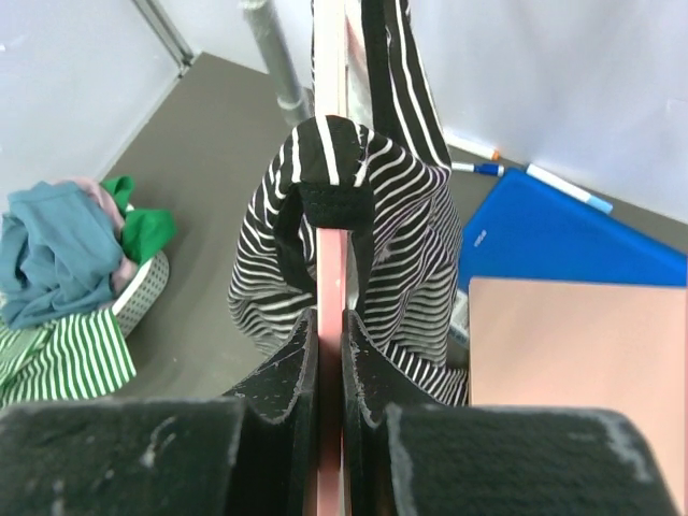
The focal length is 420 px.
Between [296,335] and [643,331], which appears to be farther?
[643,331]

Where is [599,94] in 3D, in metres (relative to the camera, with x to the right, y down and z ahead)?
(0.265, -0.174, 0.432)

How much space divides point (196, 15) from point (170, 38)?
11.1 cm

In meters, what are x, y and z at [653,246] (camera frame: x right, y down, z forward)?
(0.385, -0.019, 0.519)

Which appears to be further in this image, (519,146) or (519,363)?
(519,146)

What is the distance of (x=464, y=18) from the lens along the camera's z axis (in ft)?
1.429

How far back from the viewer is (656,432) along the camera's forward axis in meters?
0.428

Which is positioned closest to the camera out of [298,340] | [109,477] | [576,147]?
[109,477]

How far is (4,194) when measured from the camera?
67.1cm

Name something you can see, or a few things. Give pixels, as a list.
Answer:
- hanger (330, 269)

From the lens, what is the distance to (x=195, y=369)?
0.574 m

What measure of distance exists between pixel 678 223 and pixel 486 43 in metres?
0.338

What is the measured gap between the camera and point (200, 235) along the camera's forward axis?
2.119ft

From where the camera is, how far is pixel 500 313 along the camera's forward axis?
0.504 metres

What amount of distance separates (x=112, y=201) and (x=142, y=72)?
1.142 feet

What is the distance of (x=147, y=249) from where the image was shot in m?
0.544

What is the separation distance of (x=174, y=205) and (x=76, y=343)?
258mm

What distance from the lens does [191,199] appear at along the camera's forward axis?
67.3 centimetres
